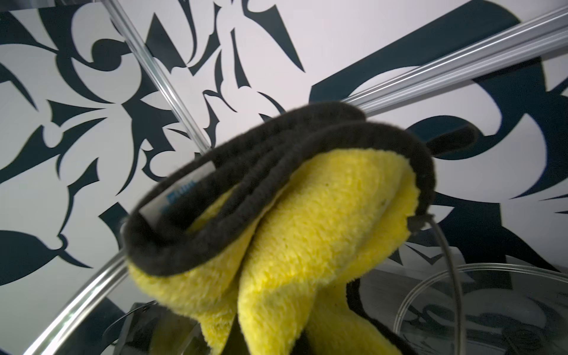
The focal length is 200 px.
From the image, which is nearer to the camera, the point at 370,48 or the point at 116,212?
the point at 370,48

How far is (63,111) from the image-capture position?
50.7 centimetres

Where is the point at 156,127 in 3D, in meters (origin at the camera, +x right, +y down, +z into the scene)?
(-0.382, -0.155, 0.648)

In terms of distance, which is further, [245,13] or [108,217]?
[108,217]

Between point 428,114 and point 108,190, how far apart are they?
29.78 inches

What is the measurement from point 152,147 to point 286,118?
0.697 metres

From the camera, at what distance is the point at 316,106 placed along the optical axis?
0.068m

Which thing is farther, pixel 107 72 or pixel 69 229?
pixel 107 72

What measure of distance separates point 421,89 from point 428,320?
415mm

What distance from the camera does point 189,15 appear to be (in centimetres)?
46.0

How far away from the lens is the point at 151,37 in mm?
581

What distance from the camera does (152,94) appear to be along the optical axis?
2.119ft

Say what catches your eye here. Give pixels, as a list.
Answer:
- cloth (307, 230)

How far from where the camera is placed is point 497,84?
249 millimetres

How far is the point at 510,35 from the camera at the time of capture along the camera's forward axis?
21.1 cm

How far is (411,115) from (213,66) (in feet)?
1.482

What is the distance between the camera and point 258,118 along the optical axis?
520mm

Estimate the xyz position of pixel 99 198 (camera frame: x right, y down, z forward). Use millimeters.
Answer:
(-476, 51, 542)
